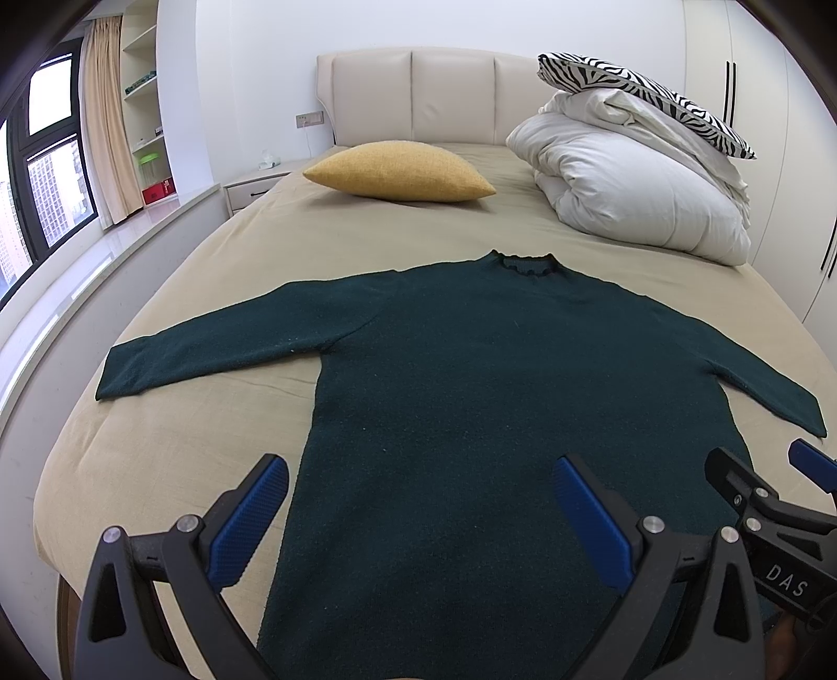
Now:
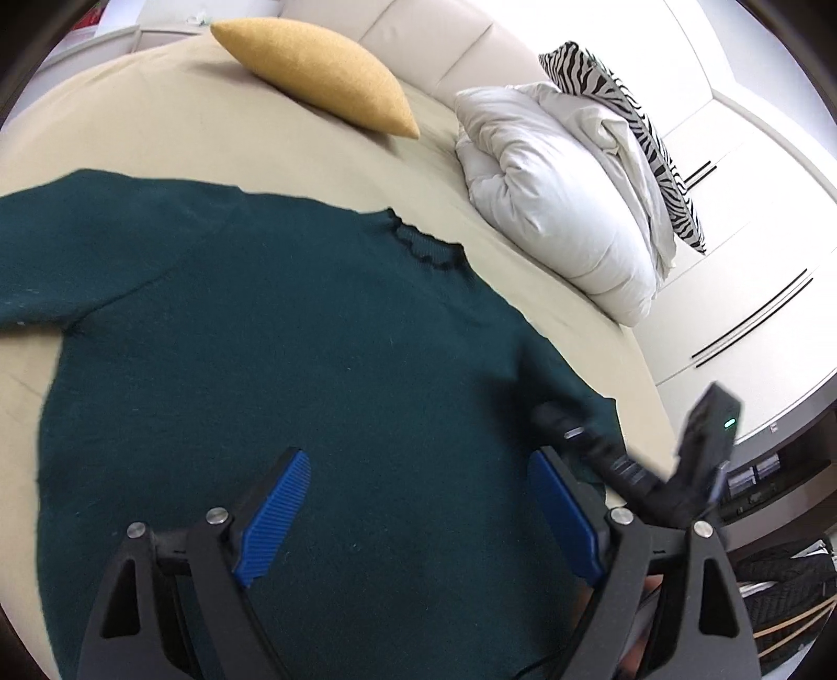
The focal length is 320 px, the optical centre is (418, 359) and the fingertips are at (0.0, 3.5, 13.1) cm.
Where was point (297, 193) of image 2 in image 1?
[430, 262]
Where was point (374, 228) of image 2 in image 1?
[488, 266]
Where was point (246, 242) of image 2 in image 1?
[413, 296]
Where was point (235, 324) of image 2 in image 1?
[422, 333]
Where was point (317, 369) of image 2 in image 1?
[474, 345]
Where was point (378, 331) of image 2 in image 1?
[507, 320]
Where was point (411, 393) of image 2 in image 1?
[539, 348]
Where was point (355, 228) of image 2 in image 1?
[476, 270]
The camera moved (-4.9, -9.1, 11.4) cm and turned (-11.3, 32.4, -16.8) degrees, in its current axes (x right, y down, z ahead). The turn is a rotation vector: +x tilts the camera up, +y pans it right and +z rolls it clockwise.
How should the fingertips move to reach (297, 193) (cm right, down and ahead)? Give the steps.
Same point in image 1: (430, 262)
Lens distortion: too large to triangulate
Estimated depth ~ 24.6 cm
Right of the camera ~ -10.9 cm
Down from the camera ~ -15.0 cm
From the fingertips = (right, down, depth) - fingertips = (-10.9, -15.0, 24.6) - (0.0, 3.5, 13.1) = (-10.9, -18.5, 11.5) cm
Between the fingers? no
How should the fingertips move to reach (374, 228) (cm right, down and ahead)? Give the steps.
Same point in image 1: (488, 266)
Lens distortion: too large to triangulate
Estimated depth ~ 27.7 cm
Right of the camera ~ -4.1 cm
Down from the camera ~ -12.2 cm
From the fingertips = (right, down, depth) - fingertips = (-4.1, -12.2, 27.7) - (0.0, 3.5, 13.1) = (-4.1, -15.7, 14.6) cm
Between the fingers? no
